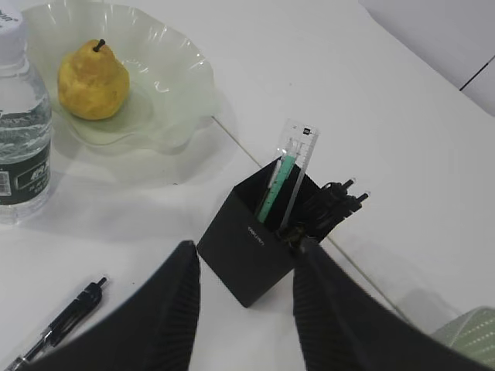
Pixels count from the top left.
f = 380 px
Q1. Measure how far the green-handled knife at (272, 192) is from the gripper's fingertips. Report lengths in centimeters. Roughly is fine.
A1. roughly 21 cm

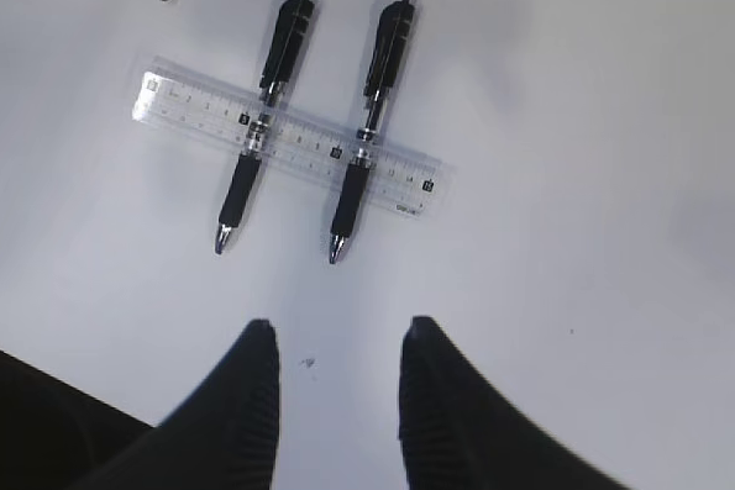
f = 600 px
Q2. Measure how far the ruler at (289, 136) is from the gripper's fingertips. Report lengths in centimeters. Roughly is fine.
A2. roughly 20 cm

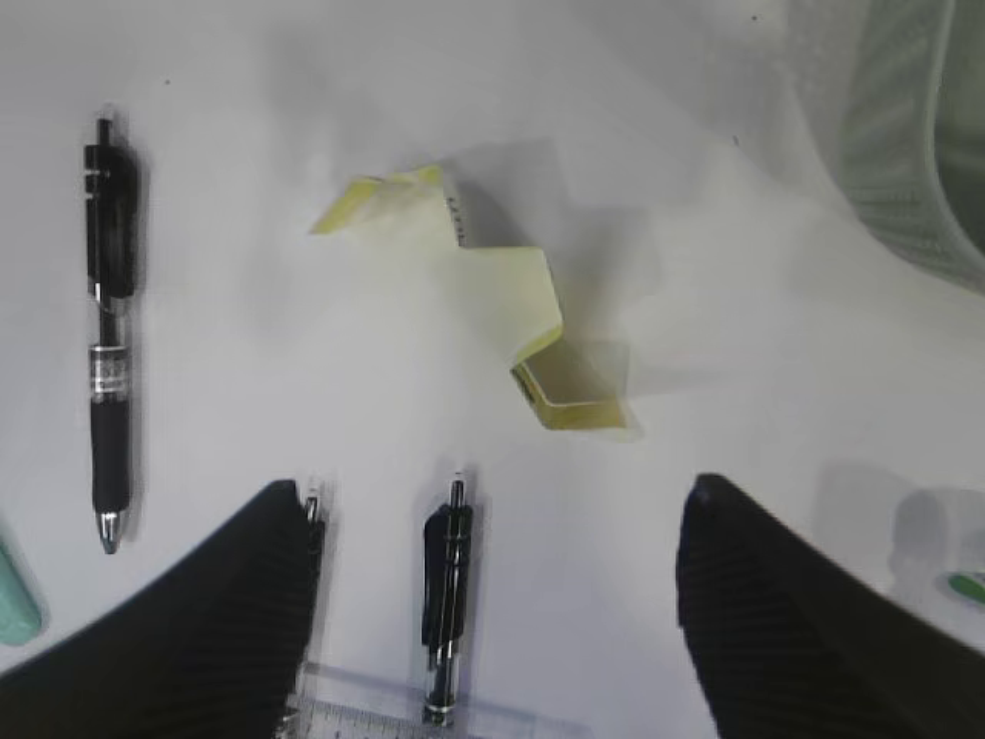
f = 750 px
Q3. Measure how far the paper at (516, 296) is from the gripper's fingertips. Report lengths in centimeters. Roughly is fine.
A3. roughly 13 cm

